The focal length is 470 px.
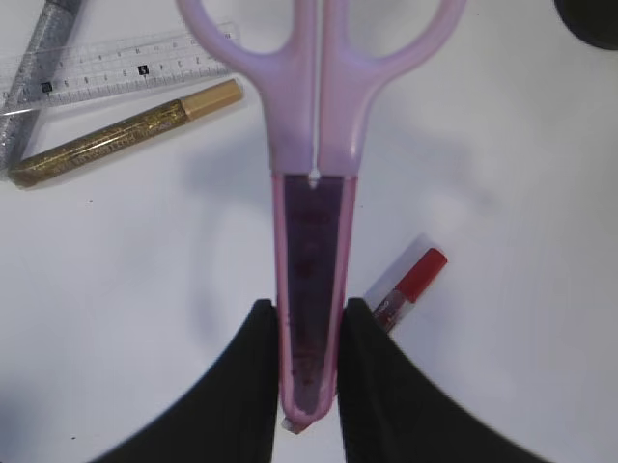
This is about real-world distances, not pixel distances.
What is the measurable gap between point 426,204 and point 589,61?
5.42 inches

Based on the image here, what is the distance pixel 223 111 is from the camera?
276 millimetres

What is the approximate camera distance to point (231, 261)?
273mm

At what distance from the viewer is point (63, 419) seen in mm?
262

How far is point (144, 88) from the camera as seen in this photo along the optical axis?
269 millimetres

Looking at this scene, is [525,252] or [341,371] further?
[525,252]

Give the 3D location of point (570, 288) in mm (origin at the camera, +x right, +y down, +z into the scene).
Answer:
(158, 46, 291)

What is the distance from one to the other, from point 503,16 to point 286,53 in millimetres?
250

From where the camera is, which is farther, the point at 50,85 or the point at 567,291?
the point at 567,291

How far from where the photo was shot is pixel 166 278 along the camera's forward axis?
270 millimetres

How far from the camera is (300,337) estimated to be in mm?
114

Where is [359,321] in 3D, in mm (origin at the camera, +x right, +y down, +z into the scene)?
(10, 23, 102)

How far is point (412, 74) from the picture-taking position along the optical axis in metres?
0.29

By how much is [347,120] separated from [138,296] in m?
0.21

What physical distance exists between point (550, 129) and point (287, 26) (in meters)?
0.17

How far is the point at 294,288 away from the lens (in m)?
0.11

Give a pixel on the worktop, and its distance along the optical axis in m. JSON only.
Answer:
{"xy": [502, 290], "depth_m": 0.287}

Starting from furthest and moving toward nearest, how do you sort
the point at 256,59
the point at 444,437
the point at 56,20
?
1. the point at 56,20
2. the point at 256,59
3. the point at 444,437
